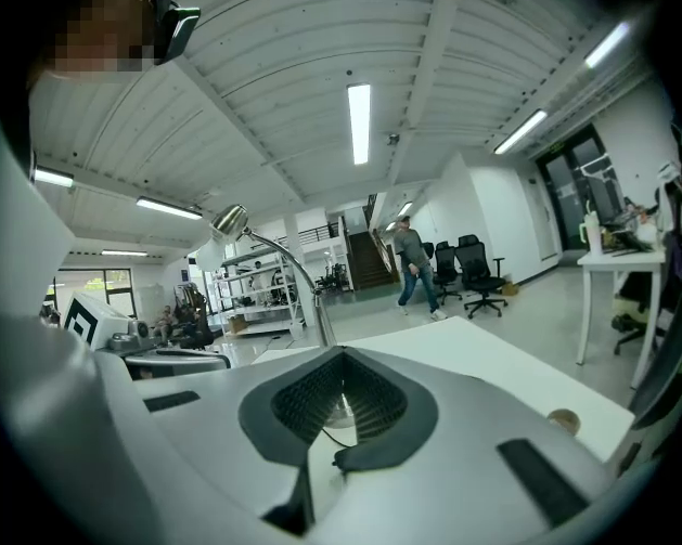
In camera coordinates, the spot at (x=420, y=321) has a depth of 8 ft.
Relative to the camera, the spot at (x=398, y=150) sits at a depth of 7 ft.
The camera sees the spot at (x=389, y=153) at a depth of 8 ft.
